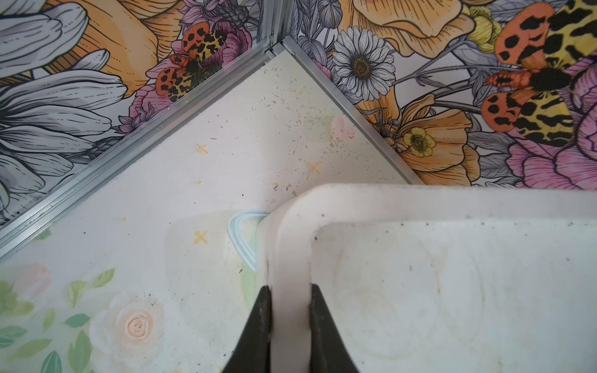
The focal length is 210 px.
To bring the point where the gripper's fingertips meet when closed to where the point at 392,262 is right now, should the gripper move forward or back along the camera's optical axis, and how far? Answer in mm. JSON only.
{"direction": "forward", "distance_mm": 28}

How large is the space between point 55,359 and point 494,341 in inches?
18.42

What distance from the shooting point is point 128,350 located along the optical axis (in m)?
0.281

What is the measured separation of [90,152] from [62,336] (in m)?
0.239

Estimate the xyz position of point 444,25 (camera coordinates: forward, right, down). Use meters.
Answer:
(0.256, 0.187, -0.179)

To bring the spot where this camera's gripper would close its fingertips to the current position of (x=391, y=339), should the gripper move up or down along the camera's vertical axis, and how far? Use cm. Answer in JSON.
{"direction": "down", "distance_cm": 3.4}

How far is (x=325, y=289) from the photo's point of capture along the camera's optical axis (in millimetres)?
116

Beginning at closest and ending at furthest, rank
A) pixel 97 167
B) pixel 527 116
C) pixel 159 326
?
pixel 527 116, pixel 159 326, pixel 97 167

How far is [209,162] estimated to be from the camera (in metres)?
0.350

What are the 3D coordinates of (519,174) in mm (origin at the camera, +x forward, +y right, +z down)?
(298, 324, -8)

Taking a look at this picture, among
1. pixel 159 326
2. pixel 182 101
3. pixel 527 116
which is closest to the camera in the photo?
pixel 527 116

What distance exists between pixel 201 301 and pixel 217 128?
25.9 centimetres

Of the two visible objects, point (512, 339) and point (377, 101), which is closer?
point (512, 339)

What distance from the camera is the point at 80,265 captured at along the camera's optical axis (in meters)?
0.292

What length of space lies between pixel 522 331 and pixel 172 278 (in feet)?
1.206

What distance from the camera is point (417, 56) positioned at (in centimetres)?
30.1

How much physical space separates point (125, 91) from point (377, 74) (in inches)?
15.57

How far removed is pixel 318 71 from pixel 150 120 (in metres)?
0.329

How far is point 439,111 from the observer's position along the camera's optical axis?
32.6 centimetres

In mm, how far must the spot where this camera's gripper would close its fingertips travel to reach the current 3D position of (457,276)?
105

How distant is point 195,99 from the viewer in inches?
15.02

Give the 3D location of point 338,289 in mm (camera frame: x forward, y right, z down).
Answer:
(118, 25, 58)

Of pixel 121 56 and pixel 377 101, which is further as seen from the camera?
pixel 377 101

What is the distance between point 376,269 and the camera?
12.2 centimetres

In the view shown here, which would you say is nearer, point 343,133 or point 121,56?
point 121,56

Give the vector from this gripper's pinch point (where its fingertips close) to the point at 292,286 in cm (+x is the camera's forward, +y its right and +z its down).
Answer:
(-1.7, 0.0, -1.3)

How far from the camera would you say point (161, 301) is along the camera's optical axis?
298mm
